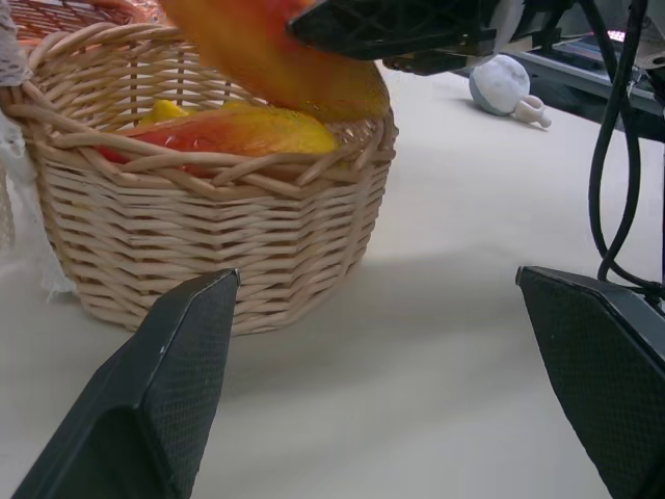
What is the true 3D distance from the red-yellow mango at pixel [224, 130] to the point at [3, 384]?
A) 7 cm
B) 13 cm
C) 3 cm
B
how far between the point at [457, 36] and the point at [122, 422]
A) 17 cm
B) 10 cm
A
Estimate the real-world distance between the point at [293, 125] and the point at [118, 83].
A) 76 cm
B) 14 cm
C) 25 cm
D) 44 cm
B
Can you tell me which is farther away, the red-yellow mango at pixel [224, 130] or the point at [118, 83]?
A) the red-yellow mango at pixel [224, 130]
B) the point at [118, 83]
B
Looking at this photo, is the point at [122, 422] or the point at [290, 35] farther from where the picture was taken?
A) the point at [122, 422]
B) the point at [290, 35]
B
